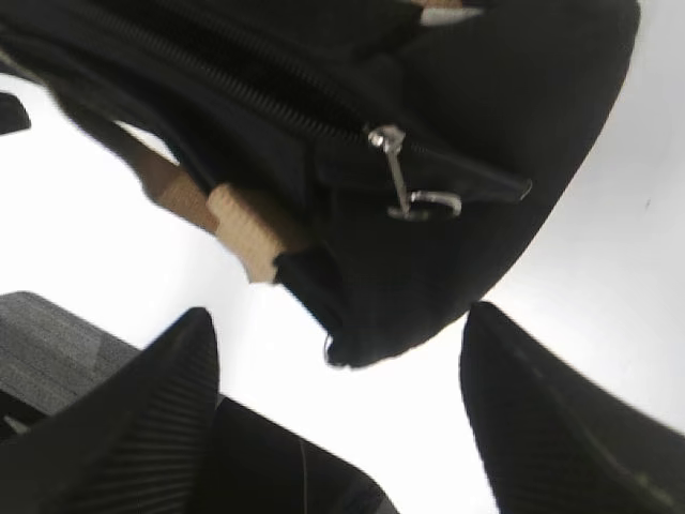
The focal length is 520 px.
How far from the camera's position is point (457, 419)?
33.2 cm

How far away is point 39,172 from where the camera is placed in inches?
17.93

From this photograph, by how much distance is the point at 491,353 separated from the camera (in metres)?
0.099

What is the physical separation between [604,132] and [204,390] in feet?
0.813

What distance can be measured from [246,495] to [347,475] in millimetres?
92

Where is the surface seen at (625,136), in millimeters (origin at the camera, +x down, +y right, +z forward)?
(-52, 143, 271)

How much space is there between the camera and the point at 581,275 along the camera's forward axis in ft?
0.949

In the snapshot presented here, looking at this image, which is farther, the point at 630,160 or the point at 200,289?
the point at 200,289

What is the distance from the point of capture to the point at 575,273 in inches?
11.44

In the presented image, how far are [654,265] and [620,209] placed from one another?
0.109 ft

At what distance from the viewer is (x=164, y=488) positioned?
8.9cm

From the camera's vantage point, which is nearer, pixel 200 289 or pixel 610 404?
pixel 610 404

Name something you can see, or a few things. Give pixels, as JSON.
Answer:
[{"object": "zipper", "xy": [392, 142]}]

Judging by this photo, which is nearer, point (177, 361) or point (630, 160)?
point (177, 361)

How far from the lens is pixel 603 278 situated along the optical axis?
0.285 m

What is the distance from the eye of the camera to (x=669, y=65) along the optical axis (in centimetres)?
25.8

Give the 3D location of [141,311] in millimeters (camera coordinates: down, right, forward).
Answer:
(60, -165, 430)

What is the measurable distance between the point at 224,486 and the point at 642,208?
0.357m
